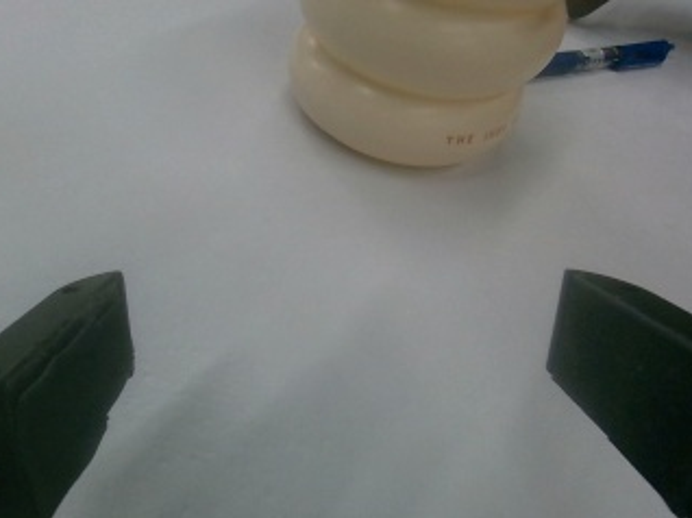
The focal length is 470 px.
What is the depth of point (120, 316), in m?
0.086
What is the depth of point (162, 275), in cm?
15.1
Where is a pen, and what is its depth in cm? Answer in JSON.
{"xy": [603, 57], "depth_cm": 27.6}
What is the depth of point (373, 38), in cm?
15.8
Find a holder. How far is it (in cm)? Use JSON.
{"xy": [425, 75], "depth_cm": 16.0}
